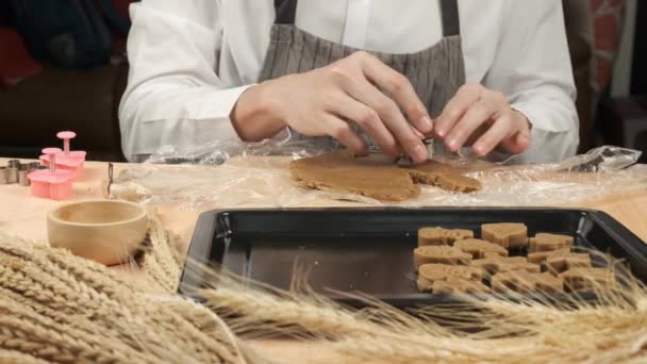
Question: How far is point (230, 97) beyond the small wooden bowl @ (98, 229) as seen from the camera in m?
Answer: about 0.53 m

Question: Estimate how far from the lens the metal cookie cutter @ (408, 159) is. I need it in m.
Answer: about 1.62 m

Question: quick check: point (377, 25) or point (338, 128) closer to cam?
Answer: point (338, 128)

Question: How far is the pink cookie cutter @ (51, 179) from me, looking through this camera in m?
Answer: about 1.46 m

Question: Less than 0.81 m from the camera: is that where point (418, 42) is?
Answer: no

